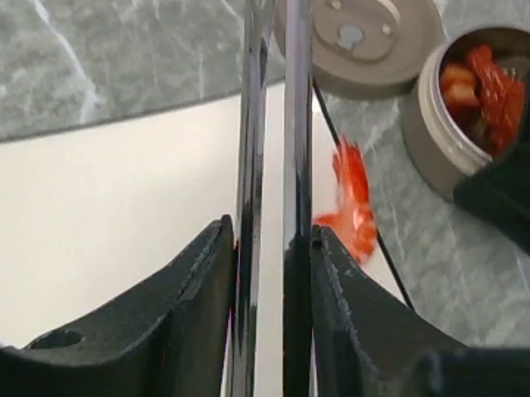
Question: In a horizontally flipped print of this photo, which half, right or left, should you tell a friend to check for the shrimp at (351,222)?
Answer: left

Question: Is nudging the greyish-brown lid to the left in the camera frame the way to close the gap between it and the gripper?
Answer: yes

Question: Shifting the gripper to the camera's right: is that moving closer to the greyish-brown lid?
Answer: yes

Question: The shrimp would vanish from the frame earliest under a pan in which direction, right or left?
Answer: left

